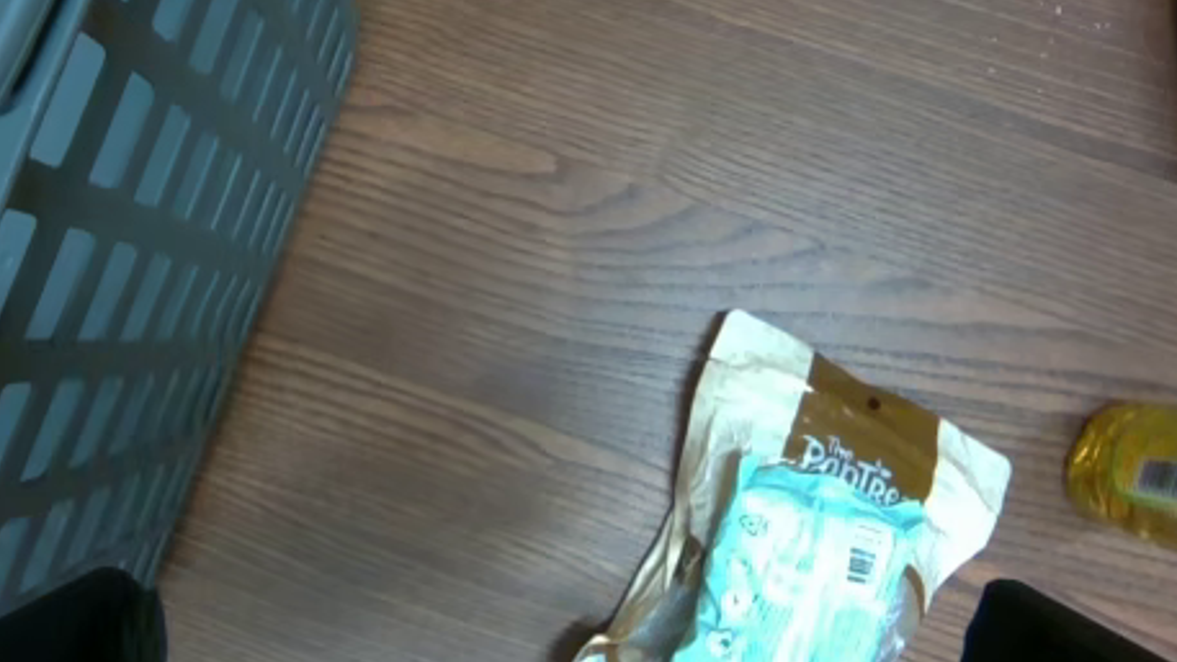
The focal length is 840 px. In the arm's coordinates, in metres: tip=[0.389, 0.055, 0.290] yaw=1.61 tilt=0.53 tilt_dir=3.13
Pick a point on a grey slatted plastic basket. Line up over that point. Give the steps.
Grey slatted plastic basket: at (39, 37)
Where the gripper would land: (526, 444)
Error right in the picture ~ -0.084 m
Error up in the picture ~ 0.084 m
Picture right, in the arm's axes = (cos(yaw), sin(yaw)) = (cos(1.61), sin(1.61)) = (-0.039, 0.999)
Picture up, in the arm's axes = (-sin(yaw), cos(yaw)) = (-0.999, -0.039)
Move = error right * picture right + error up * picture up = -0.084 * (-0.039, 0.999) + 0.084 * (-0.999, -0.039) = (-0.081, -0.087) m
Goal = tip + move = (0.389, 0.055) + (-0.081, -0.087) = (0.308, -0.032) m
Distance to move = sqrt((-0.081)**2 + (-0.087)**2) = 0.119 m
Lined up to begin with (within 0.02 m)? 0.119 >= 0.02, so no
